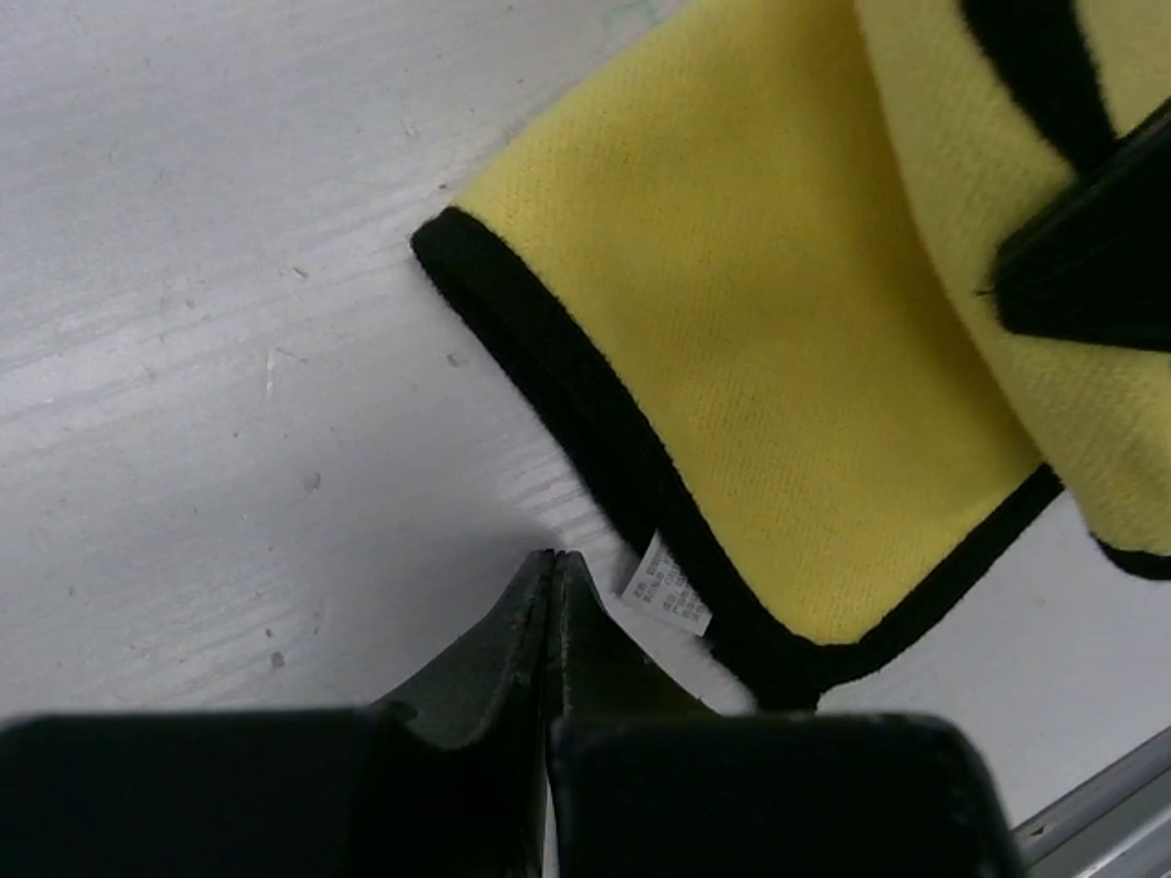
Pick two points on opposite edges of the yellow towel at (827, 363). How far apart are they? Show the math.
True size ≈ 14.3 cm
Opposite edges: (646, 36), (957, 598)
Size in pixels = sqrt((957 - 646)^2 + (598 - 36)^2) = 642 px
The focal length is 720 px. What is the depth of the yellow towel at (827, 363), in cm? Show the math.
Distance from the camera = focal length * true size / size in pixels = 720 * 14.3 / 642 = 16.0 cm
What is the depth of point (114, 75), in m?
0.125
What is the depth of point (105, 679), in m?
0.133
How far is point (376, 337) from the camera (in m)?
0.141
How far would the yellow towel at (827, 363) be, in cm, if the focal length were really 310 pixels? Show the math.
Distance from the camera = focal length * true size / size in pixels = 310 * 14.3 / 642 = 6.9 cm
